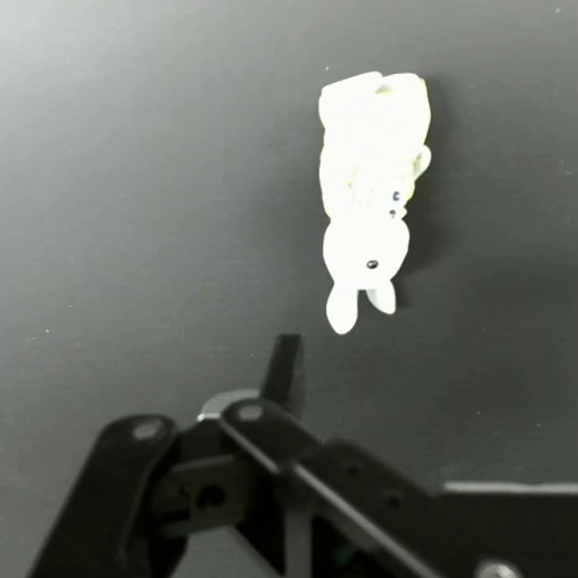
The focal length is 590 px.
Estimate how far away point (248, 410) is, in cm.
11.5
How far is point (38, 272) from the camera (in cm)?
26.2
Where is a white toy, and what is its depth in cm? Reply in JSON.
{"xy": [374, 105], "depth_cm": 20.3}
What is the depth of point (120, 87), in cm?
22.7
